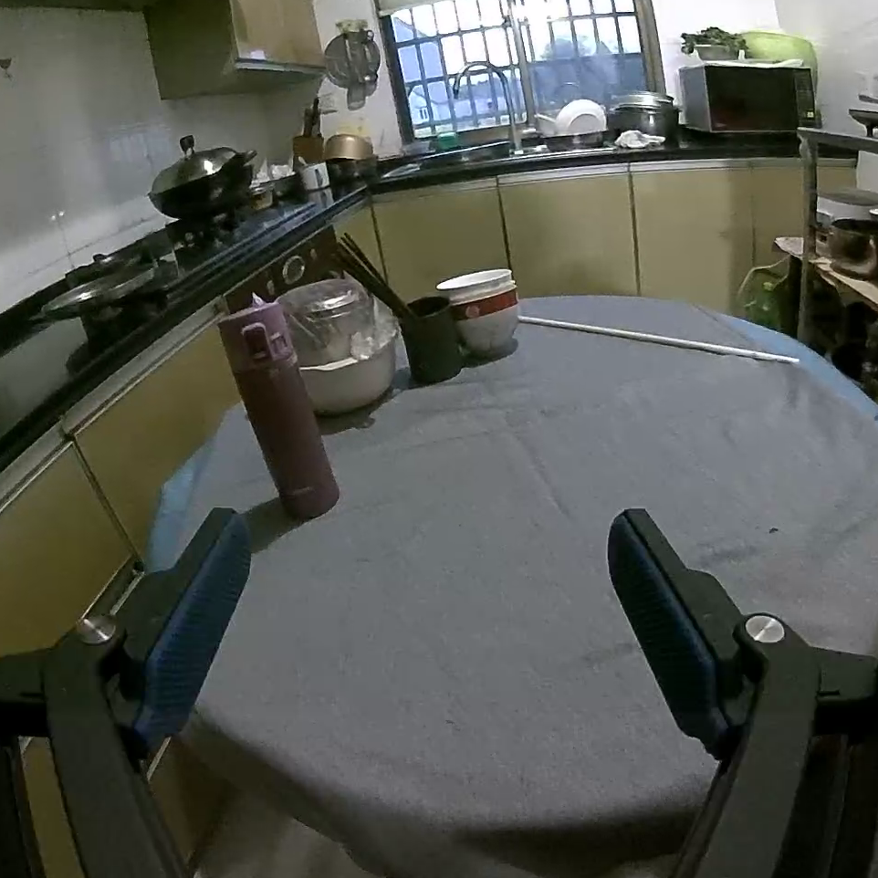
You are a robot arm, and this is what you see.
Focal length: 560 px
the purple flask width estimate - 6.1 centimetres.
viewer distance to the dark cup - 78.2 centimetres.
